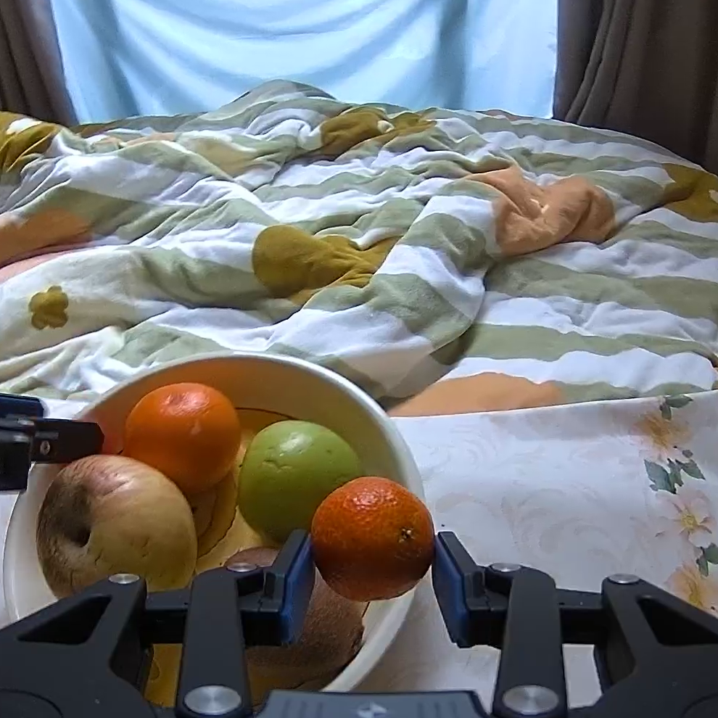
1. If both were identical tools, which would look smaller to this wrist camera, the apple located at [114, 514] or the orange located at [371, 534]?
the apple
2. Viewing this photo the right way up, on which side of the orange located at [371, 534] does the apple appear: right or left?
left
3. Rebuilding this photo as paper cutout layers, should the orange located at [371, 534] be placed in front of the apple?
yes
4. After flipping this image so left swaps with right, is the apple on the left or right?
right
